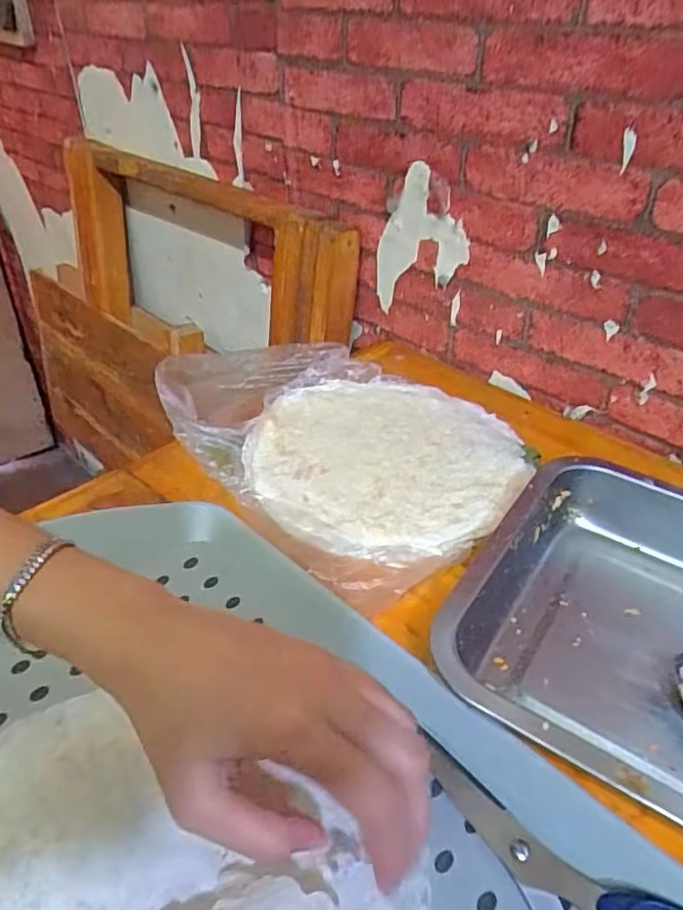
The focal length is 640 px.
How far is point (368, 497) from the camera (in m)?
0.472
